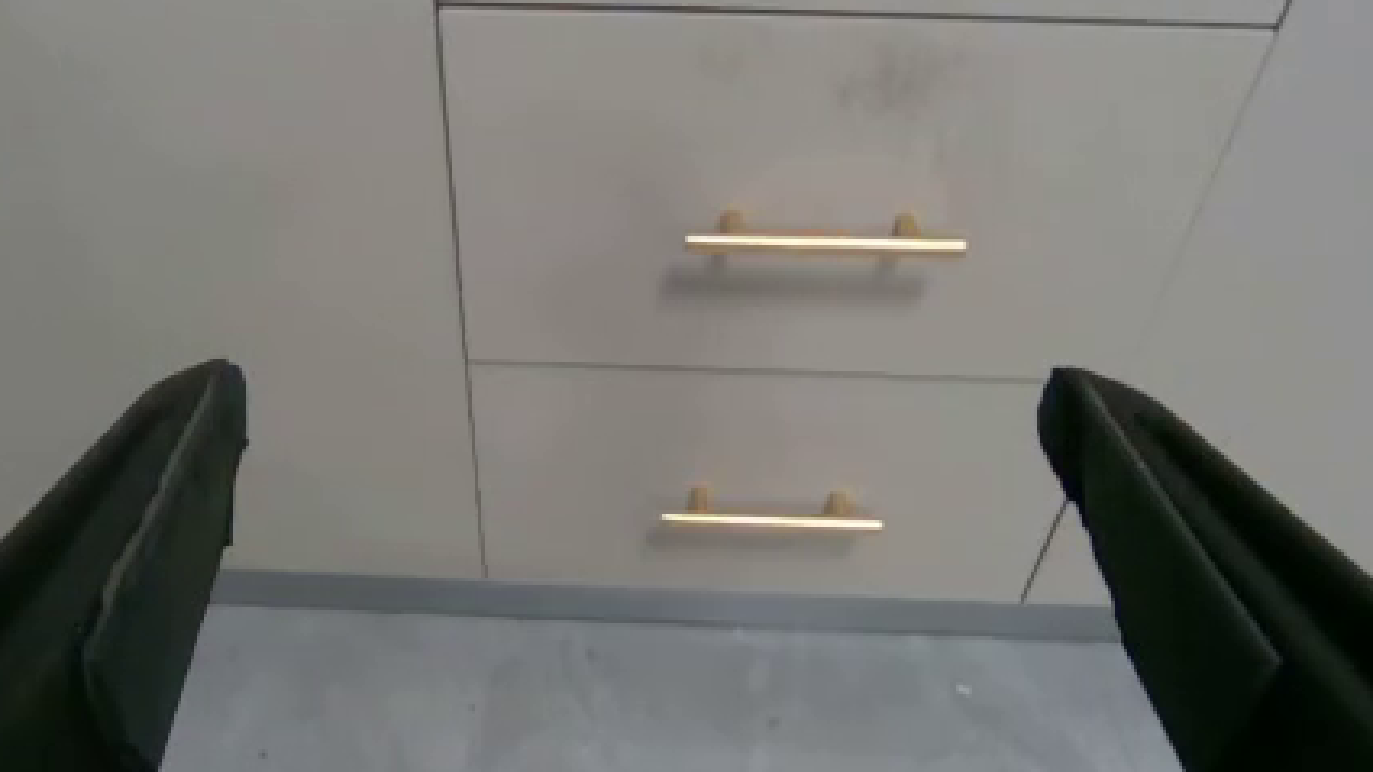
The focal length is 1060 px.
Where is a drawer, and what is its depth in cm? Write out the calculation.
Location: (638, 121)
Endpoints: (458, 182), (1194, 205)
Size in the image = √((1194 - 458)² + (205 - 182)²) = 736 px
Actual size ≈ 39.4 cm
Distance from the camera = focal length · actual size / size in the image = 1060 · 39.4 / 736 = 56.7 cm
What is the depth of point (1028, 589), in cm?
77.1
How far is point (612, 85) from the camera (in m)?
0.536
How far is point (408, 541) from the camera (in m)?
0.777
